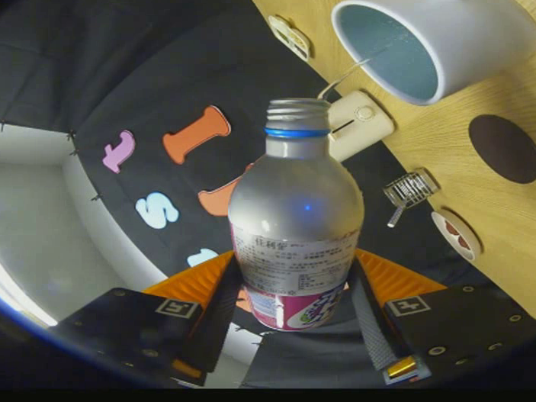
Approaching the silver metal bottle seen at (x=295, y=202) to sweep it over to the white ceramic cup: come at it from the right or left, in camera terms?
left
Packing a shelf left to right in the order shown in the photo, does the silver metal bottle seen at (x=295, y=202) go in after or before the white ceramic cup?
before
